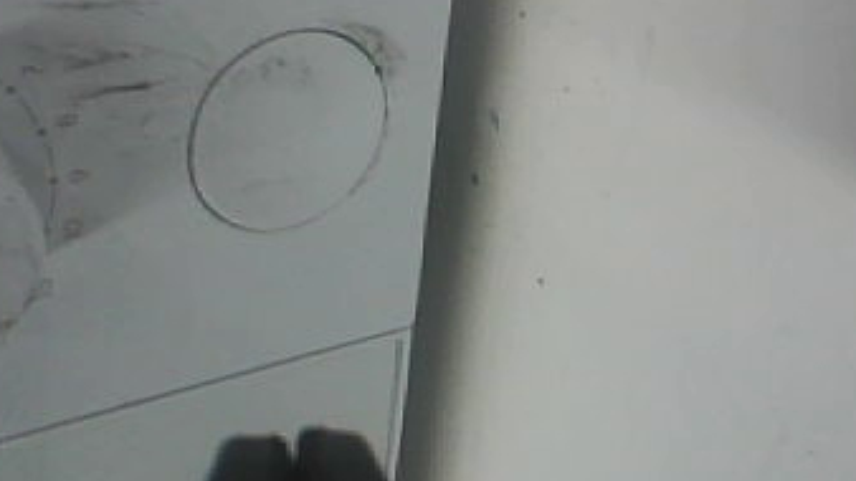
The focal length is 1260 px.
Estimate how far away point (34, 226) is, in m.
0.17
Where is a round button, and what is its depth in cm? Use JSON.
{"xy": [287, 130], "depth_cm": 20.0}
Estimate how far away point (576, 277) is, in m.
0.22
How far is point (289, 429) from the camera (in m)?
0.23
